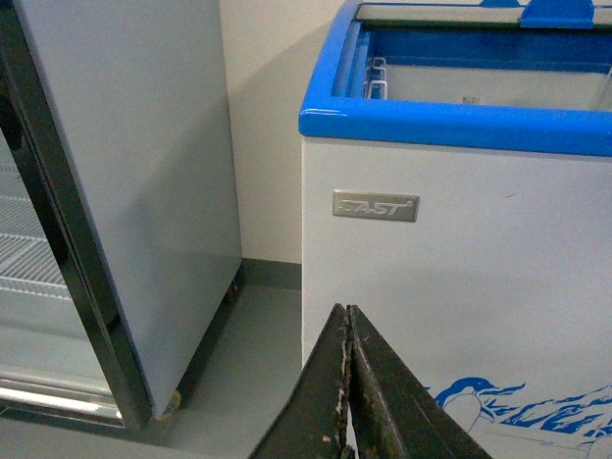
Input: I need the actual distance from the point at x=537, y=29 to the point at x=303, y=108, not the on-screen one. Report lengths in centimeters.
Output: Approximately 38.7 centimeters
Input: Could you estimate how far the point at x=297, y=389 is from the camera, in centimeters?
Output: Approximately 6.9 centimeters
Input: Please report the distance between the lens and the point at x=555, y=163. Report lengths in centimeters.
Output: Approximately 29.7 centimeters
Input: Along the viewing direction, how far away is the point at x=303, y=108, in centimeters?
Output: Approximately 31.4 centimeters
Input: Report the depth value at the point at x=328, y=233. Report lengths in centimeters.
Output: Approximately 36.3 centimeters
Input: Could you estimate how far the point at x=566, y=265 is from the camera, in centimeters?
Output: Approximately 34.1 centimeters
